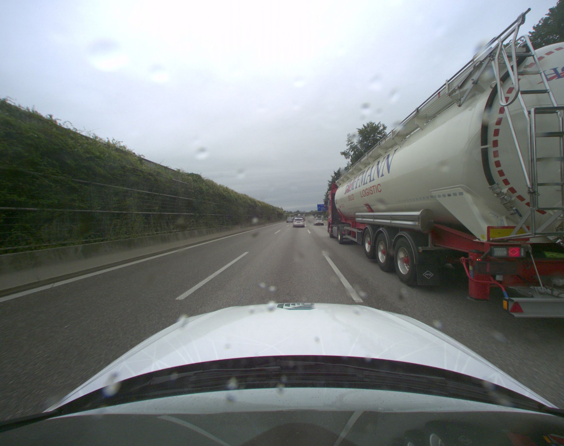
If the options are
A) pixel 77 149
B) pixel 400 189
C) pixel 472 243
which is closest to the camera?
pixel 472 243

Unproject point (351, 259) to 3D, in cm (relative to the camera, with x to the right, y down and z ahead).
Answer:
(248, 128, 798)

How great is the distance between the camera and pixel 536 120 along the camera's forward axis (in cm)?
213

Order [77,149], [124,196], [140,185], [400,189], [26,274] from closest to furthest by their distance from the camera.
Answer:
[400,189] → [26,274] → [77,149] → [124,196] → [140,185]

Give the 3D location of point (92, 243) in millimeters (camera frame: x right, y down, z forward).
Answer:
(-6550, 678, 8296)

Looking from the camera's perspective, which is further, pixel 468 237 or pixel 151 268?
pixel 151 268

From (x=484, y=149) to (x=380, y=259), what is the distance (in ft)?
14.1

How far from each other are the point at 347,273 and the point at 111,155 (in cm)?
961

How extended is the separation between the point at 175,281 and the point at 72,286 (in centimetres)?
232

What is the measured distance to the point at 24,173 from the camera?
6.33m

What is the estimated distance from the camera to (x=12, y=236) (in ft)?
20.6

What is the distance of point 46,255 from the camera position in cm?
637

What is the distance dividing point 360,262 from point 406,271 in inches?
98.2

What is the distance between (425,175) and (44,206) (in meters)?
9.95

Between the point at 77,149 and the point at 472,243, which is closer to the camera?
the point at 472,243

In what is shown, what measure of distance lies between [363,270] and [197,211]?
13.7m

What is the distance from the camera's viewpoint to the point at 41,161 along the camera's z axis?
21.7ft

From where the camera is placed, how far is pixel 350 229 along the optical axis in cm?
1015

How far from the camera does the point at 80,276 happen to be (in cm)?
655

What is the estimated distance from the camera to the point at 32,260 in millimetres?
6052

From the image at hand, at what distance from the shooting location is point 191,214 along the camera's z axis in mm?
15922

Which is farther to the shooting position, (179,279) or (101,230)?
(101,230)

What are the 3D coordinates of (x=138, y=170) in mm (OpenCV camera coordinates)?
(-6625, -2423, 10871)
